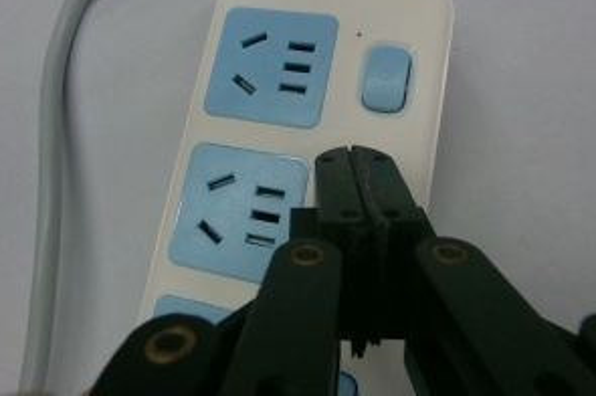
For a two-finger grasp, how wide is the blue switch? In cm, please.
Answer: The blue switch has a width of 1.2 centimeters.
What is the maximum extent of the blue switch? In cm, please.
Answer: A ruler laid along the blue switch would read about 1.9 centimeters.
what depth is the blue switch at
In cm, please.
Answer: The blue switch has a depth from the camera of 11.6 centimeters.
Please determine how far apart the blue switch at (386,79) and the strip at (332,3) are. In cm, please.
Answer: The real-world distance between the blue switch and the strip is approximately 2.9 centimeters.
